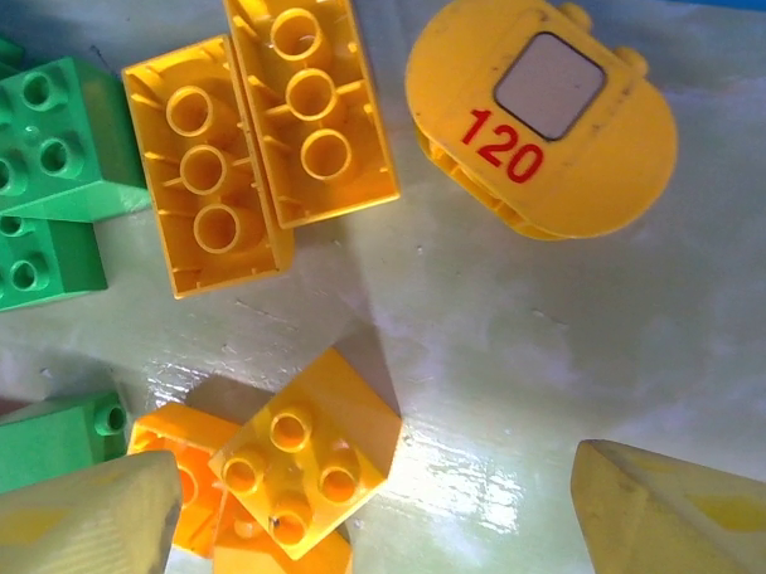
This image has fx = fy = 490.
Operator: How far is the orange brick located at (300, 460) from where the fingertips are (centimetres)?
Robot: Approximately 2.7cm
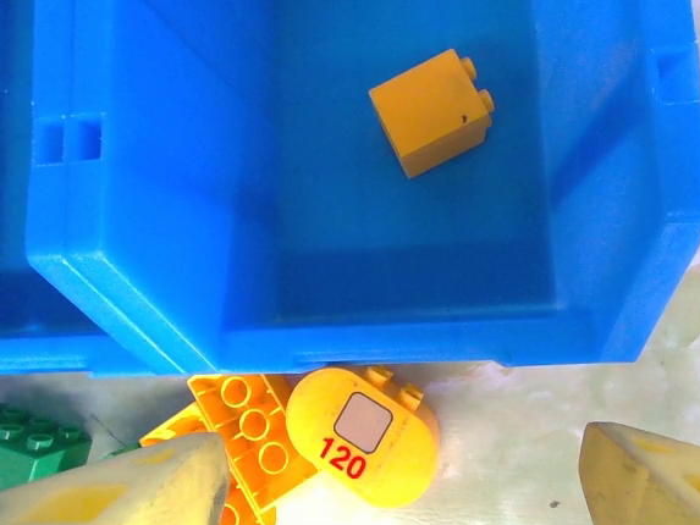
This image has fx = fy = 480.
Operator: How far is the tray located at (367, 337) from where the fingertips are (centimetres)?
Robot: Approximately 7.2cm
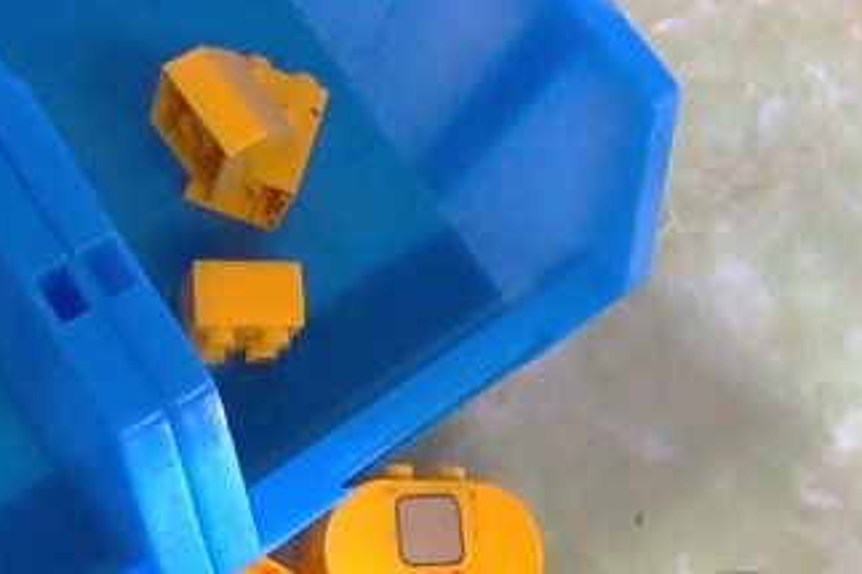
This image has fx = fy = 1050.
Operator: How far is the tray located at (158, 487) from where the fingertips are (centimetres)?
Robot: Approximately 12.4cm
